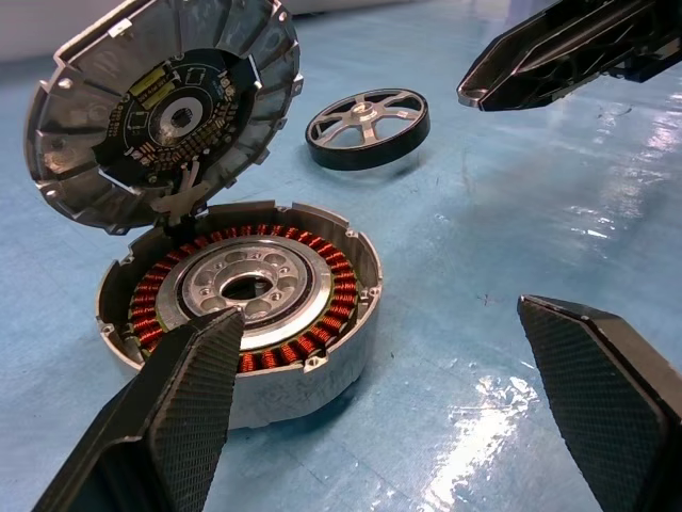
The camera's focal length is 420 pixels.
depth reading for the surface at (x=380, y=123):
31.6 centimeters
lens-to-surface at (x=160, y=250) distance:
16.0 centimeters
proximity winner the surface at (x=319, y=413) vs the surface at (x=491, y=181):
the surface at (x=319, y=413)
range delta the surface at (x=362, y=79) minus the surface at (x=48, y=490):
34.2 centimeters
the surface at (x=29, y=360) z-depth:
14.9 centimeters
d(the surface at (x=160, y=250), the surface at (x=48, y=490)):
11.5 centimeters
